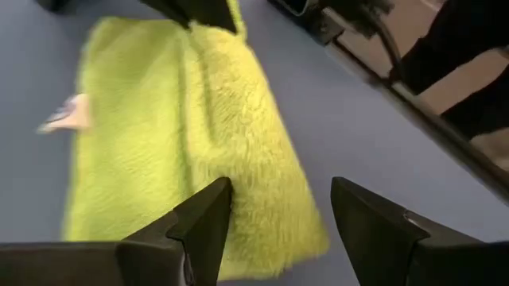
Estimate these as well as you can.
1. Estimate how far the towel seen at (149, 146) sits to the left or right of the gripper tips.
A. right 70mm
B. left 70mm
B
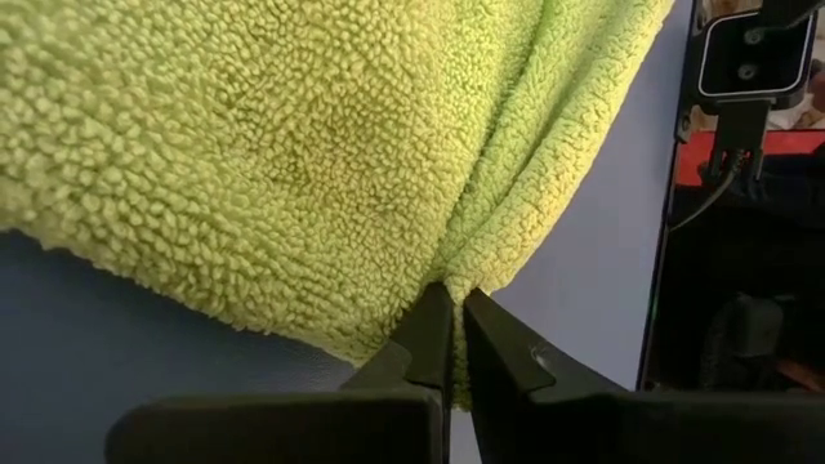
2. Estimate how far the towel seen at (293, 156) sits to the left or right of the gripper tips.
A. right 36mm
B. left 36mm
B
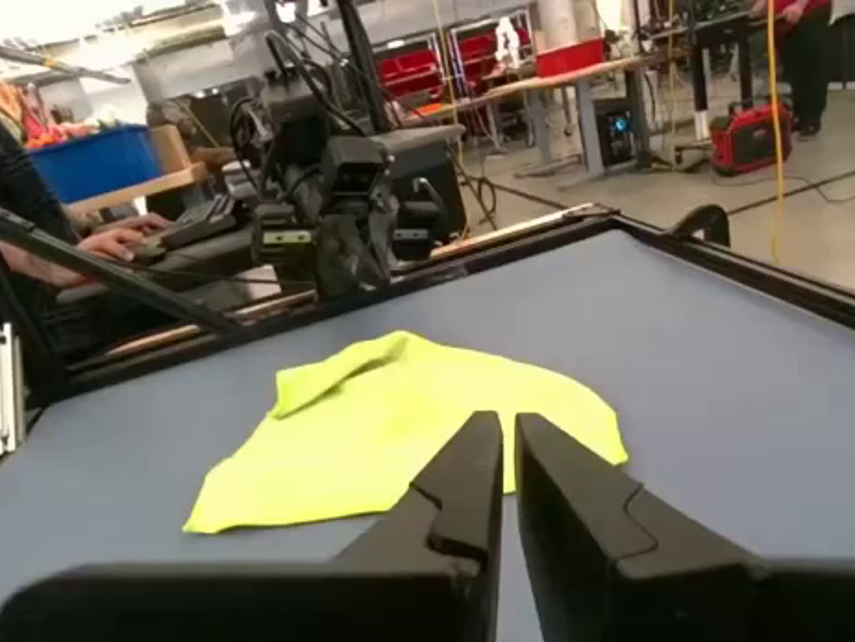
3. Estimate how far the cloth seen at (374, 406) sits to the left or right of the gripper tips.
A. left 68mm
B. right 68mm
A
